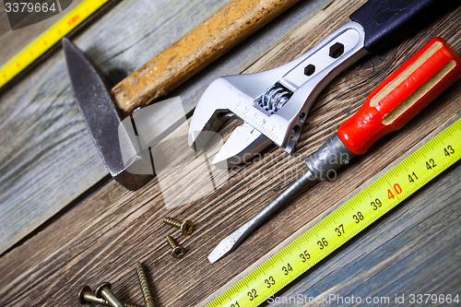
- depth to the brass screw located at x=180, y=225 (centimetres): 29.1
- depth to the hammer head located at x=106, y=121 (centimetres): 30.8
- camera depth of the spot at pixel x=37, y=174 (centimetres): 34.3
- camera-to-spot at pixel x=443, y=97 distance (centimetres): 26.7
